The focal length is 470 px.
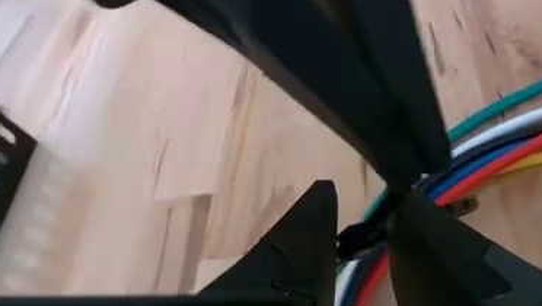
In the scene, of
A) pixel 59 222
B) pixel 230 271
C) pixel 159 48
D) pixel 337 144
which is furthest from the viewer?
pixel 159 48

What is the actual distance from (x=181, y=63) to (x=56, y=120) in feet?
0.286

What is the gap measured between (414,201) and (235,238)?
0.394 ft

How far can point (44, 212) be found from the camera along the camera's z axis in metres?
0.259

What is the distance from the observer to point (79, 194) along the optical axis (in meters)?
0.258

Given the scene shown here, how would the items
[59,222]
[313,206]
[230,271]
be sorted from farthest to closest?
[59,222] → [313,206] → [230,271]

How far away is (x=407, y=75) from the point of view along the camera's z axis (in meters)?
0.074

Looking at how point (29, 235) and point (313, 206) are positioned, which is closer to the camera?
point (313, 206)

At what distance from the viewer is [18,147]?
281 mm

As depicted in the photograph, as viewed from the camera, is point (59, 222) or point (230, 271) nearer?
point (230, 271)

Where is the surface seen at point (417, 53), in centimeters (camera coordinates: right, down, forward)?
(2.4, -1.6, 7.3)

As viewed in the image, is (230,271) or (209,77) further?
(209,77)

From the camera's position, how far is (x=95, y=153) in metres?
0.273

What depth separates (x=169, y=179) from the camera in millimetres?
237

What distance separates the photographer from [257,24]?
0.239 feet

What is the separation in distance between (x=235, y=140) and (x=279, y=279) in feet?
0.569

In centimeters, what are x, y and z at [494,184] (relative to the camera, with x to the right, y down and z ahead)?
(8.2, 1.2, 16.7)

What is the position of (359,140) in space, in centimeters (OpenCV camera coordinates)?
(1.5, -0.2, 7.7)

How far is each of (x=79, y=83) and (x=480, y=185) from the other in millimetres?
262

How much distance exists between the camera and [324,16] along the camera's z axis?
0.240ft

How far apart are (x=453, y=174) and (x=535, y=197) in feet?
0.095

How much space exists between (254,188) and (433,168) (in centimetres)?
14.0

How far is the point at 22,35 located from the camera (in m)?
0.399
